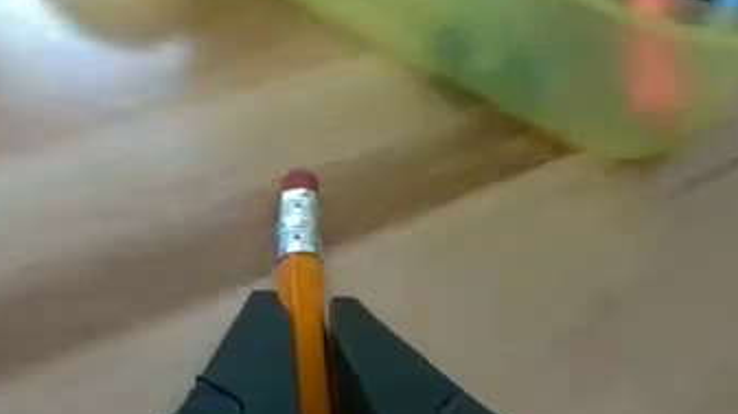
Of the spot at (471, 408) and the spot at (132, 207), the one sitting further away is the spot at (132, 207).
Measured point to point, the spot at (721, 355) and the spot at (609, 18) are 6 cm apart.
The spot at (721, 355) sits 12 cm from the camera.
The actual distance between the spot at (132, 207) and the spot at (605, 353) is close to 8 cm.
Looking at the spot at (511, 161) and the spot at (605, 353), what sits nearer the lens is the spot at (605, 353).
